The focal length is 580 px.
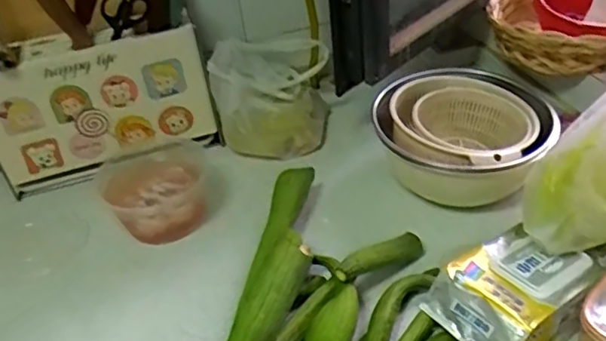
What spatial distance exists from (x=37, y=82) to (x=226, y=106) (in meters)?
0.287

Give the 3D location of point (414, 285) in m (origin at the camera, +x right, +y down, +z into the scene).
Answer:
(0.142, 0.146, 0.738)

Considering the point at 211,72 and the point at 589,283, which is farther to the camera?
the point at 211,72

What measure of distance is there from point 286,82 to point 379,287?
0.435 metres

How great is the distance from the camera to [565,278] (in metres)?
0.633

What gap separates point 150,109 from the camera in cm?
95.3

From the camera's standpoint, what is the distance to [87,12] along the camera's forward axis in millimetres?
884

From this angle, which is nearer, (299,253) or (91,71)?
(299,253)

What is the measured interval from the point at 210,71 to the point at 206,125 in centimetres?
11.5

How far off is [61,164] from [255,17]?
0.452 m

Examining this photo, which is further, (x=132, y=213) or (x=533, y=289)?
(x=132, y=213)

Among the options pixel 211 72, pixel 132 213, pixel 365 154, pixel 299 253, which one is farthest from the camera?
pixel 365 154

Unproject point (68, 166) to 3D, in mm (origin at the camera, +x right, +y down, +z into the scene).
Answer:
(-388, -7, 965)

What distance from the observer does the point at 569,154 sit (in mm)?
621

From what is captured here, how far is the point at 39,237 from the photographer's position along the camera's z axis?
2.950 feet

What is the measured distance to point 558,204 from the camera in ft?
2.028

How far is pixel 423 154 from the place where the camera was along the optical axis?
0.827m

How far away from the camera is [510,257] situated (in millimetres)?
654

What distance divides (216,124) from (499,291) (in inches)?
22.50

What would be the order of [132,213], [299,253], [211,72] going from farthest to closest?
[211,72] > [132,213] > [299,253]

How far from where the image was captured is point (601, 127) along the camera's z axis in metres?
0.611

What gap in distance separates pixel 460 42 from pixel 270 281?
0.684m

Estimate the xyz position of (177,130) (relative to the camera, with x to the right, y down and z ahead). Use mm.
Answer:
(-213, -67, 989)
